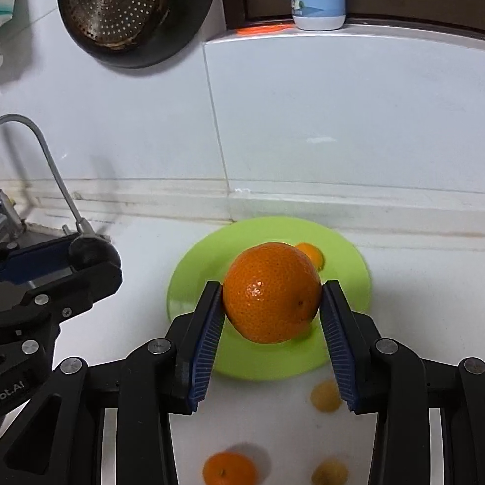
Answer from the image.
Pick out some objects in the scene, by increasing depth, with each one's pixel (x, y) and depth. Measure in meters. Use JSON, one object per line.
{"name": "small brown fruit", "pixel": [325, 397], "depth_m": 0.210}
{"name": "green plate", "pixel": [211, 258], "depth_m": 0.360}

